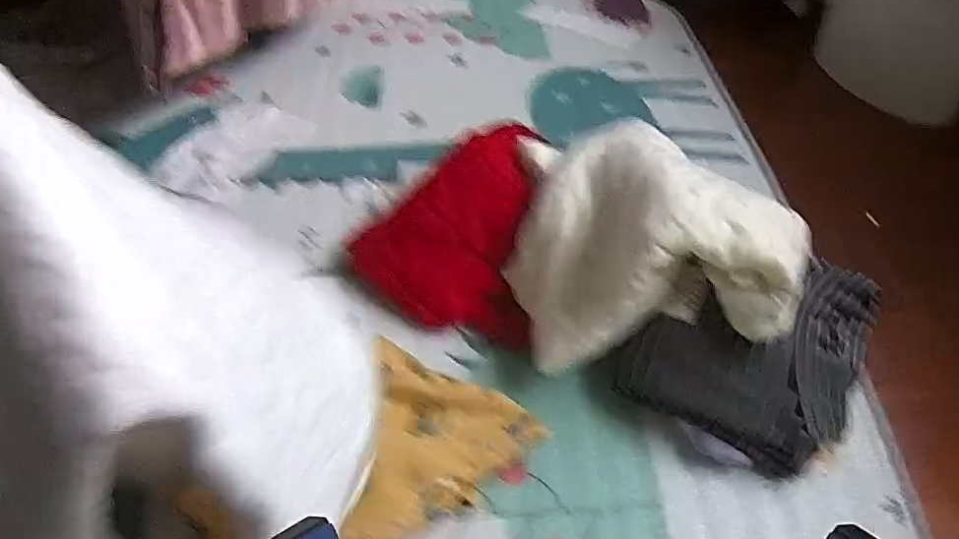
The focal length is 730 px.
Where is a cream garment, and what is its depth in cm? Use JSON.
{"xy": [620, 214], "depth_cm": 58.3}
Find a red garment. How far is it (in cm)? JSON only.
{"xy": [434, 255], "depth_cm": 64.1}
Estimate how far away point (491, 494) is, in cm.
55.1
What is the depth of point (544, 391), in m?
0.62
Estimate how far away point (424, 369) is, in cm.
59.0
